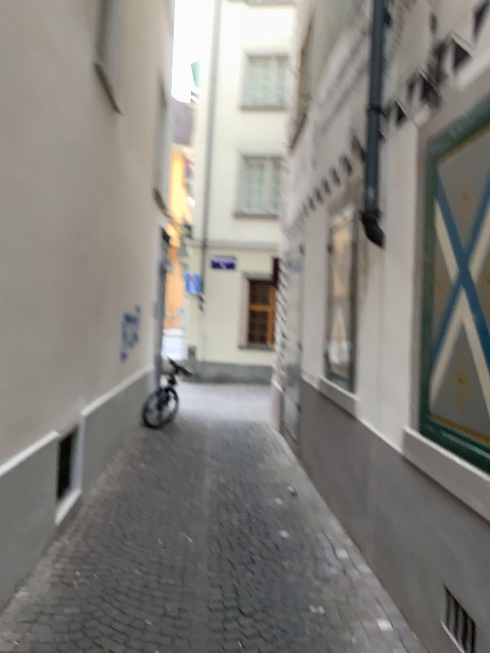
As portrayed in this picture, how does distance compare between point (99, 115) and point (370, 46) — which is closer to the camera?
point (370, 46)

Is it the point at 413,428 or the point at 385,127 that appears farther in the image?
the point at 385,127

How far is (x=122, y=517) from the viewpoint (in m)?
4.17

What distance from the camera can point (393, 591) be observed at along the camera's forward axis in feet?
10.2

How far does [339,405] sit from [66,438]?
84.5 inches

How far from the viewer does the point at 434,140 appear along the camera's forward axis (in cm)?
266

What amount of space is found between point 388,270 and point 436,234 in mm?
746

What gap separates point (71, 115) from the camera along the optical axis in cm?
370

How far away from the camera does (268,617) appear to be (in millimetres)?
2924

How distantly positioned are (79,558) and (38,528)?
0.32 metres

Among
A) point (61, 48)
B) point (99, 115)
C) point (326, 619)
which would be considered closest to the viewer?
point (326, 619)

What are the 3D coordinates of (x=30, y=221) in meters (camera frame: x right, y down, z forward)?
(-1.16, -0.55, 2.96)

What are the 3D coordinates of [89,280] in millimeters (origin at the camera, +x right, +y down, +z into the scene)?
(-1289, -362, 4535)

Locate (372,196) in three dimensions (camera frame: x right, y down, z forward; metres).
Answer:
(0.81, -0.82, 3.51)

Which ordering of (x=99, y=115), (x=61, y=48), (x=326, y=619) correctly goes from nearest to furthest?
1. (x=326, y=619)
2. (x=61, y=48)
3. (x=99, y=115)

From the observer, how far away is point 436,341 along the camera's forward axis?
8.67 ft

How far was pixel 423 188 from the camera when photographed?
2.75 m

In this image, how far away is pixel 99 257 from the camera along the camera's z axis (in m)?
4.88

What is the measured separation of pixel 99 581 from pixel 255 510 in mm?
1722

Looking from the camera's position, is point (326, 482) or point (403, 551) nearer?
point (403, 551)

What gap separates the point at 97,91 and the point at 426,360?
351cm

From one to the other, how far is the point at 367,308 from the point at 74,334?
7.01 feet

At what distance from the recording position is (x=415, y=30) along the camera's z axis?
2.98 metres
